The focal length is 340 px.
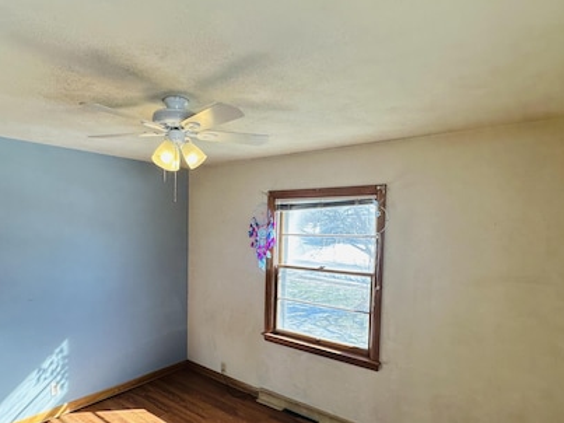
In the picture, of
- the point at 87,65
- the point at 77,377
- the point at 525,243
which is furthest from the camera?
the point at 77,377

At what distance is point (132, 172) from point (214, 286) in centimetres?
150

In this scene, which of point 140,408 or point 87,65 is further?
point 140,408

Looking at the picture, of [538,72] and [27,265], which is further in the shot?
[27,265]

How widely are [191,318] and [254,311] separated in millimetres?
994

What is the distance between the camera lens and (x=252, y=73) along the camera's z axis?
159cm

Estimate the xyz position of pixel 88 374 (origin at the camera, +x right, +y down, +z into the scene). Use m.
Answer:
(-1.87, 1.58, 2.96)

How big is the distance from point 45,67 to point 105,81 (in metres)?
0.25

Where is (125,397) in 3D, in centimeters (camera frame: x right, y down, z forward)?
(-160, 188, 313)

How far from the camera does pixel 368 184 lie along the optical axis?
2897 millimetres

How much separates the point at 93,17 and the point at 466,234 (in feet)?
8.04

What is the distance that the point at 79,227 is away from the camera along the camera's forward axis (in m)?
3.00

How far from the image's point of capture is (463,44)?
4.59ft

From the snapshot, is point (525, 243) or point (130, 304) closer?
point (525, 243)

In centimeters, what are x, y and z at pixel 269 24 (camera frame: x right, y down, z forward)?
(-6, -61, 122)

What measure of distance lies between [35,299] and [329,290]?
2573 millimetres

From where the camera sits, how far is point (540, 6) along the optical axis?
119 centimetres

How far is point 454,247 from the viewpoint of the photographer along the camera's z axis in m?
2.54

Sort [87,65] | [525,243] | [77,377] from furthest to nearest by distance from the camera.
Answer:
[77,377], [525,243], [87,65]

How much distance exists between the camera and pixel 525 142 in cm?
237

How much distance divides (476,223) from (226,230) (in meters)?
2.28

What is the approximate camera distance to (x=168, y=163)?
1714 millimetres

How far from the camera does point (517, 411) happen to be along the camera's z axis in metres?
2.25
